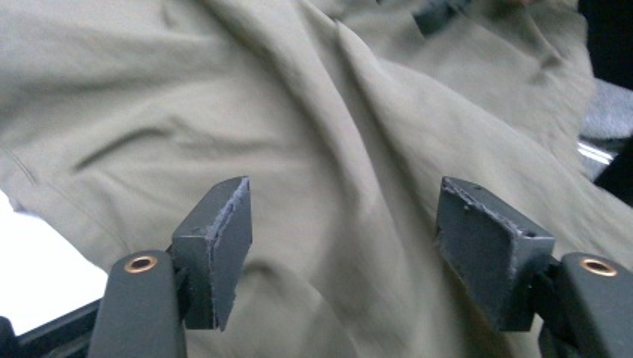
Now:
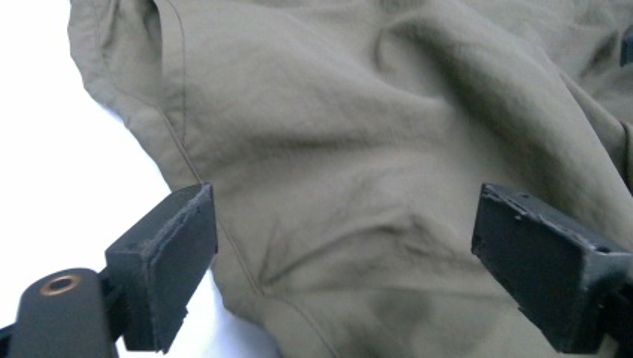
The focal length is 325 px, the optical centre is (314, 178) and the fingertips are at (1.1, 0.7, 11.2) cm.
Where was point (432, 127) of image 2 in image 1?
[207, 57]
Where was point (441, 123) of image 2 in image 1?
[214, 52]
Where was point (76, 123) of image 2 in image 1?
out of view
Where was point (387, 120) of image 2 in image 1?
[159, 57]
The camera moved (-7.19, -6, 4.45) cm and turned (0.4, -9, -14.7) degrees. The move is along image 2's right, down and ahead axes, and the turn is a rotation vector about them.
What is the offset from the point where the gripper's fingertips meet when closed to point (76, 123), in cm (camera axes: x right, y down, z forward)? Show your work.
Same point in image 1: out of view, so can't triangulate
Estimated depth: about 16.0 cm
Right of the camera: about -11.9 cm
Down from the camera: about -2.8 cm
From the fingertips = (right, down, depth) - fingertips = (-11.9, -2.8, 16.0) - (1.1, 0.7, 11.2) = (-13.0, -3.5, 4.8) cm
Is that point where the fingertips would close? no
